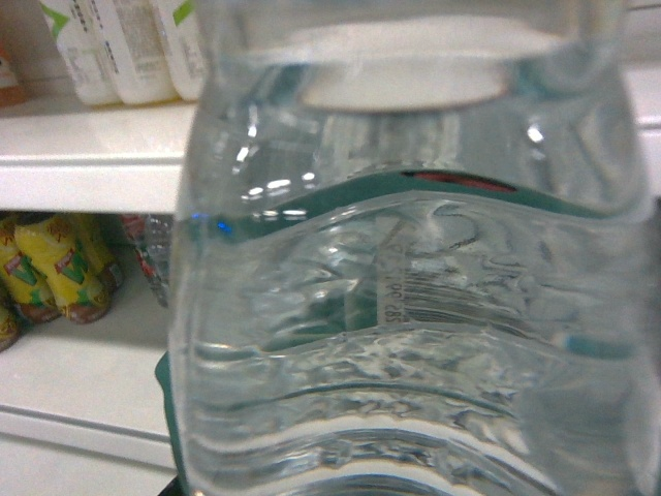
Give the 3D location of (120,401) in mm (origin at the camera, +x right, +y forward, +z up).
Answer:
(-257, 483, -168)

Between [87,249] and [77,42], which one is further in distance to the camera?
[87,249]

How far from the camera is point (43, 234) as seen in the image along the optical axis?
0.532 meters

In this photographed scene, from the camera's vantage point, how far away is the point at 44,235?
1.747 ft

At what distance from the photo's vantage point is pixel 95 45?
15.37 inches

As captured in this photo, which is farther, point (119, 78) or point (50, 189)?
point (119, 78)

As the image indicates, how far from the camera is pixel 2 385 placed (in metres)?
0.525

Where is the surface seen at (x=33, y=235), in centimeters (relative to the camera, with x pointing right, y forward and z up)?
(-39.4, 52.8, 3.1)

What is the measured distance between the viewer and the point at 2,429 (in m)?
0.499

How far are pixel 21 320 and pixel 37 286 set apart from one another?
0.271 feet

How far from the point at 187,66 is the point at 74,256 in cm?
35.9

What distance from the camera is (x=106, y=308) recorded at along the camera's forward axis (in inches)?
24.70

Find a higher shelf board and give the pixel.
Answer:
[93, 155]

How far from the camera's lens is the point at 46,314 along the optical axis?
62.0cm

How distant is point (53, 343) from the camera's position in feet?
1.917

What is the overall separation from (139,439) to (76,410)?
0.328ft

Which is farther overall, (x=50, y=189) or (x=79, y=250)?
(x=79, y=250)

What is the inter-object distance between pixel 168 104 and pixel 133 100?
3.2cm
